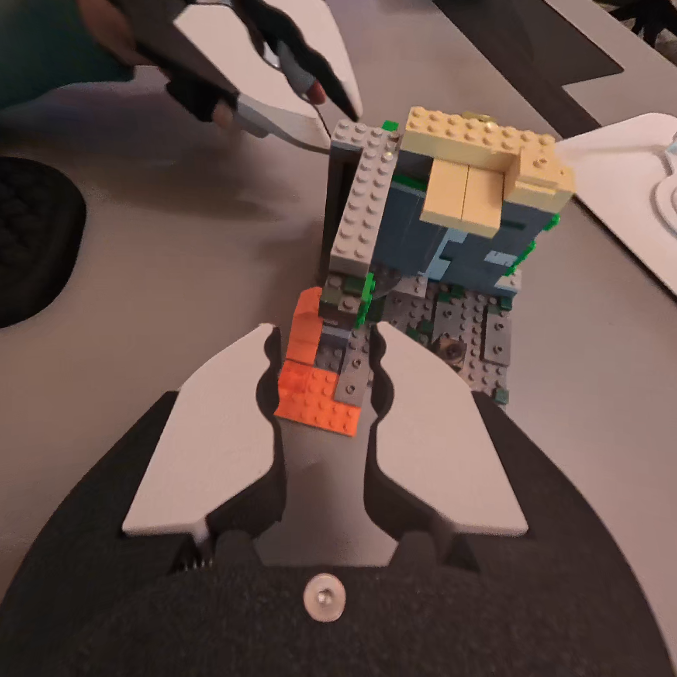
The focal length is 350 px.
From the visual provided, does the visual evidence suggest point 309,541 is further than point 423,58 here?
No

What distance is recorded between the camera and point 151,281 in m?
0.22

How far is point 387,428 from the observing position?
82mm

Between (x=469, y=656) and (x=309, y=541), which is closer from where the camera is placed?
(x=469, y=656)

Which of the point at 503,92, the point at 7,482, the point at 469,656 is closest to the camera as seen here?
the point at 469,656

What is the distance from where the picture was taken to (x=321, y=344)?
0.20m

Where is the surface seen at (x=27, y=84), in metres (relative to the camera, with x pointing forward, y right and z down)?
(0.230, -0.205, -0.166)

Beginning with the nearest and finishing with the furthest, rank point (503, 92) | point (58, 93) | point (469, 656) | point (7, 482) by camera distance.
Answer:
1. point (469, 656)
2. point (7, 482)
3. point (58, 93)
4. point (503, 92)

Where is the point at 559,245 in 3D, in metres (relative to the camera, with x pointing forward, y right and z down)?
(0.269, 0.162, -0.068)

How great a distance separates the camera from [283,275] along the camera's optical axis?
0.763ft

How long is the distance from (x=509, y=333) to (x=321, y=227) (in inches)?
5.62

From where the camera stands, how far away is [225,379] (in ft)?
0.31

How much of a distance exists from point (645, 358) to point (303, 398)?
22.0 cm

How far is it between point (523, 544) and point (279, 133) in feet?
0.70

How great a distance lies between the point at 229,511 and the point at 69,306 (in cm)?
20.8

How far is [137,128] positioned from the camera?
27.9cm

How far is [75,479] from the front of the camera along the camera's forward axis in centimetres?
16.6

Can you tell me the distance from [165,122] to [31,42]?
0.284ft

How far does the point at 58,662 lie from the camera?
4.1 centimetres

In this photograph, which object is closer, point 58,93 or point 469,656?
point 469,656

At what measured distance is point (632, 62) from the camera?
0.40m

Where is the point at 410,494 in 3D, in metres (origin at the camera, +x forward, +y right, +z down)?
(0.067, 0.014, 0.030)

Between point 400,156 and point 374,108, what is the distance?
7.56 inches
